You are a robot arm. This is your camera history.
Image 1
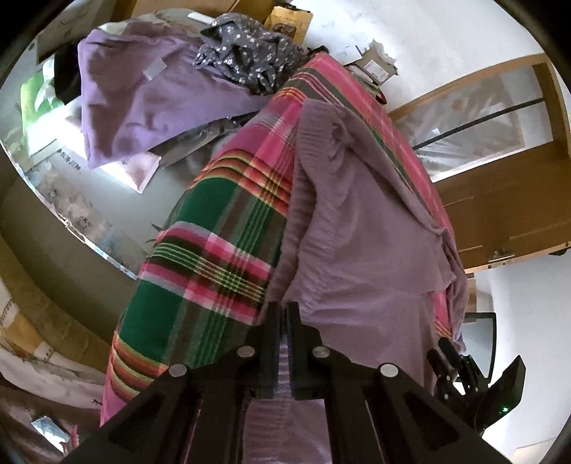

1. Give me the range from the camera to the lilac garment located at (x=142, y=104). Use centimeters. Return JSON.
{"value_cm": 16.8}
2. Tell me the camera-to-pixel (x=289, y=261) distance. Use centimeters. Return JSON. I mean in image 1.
{"value_cm": 14.1}
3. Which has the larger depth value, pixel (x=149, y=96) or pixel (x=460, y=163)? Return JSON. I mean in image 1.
{"value": "pixel (x=460, y=163)"}
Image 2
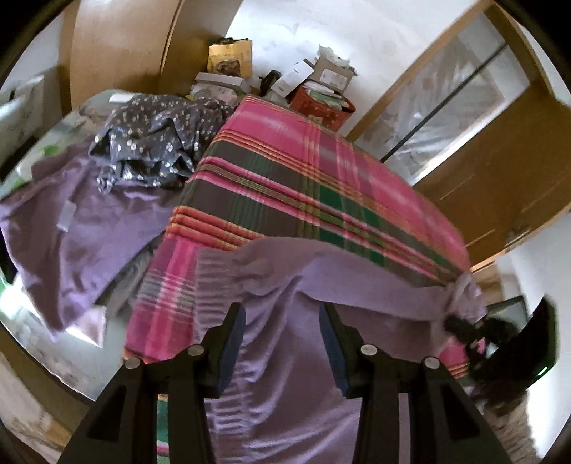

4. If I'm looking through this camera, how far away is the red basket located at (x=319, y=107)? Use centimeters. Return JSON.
{"value_cm": 84.2}
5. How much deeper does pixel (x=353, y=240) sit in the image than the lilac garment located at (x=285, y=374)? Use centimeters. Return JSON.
{"value_cm": 11.4}
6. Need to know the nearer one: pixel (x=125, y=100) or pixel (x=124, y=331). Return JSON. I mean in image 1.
{"value": "pixel (x=124, y=331)"}
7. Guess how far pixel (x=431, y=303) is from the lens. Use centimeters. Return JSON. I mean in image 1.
{"value_cm": 27.6}
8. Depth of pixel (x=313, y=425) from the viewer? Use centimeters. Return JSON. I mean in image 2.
{"value_cm": 13.5}
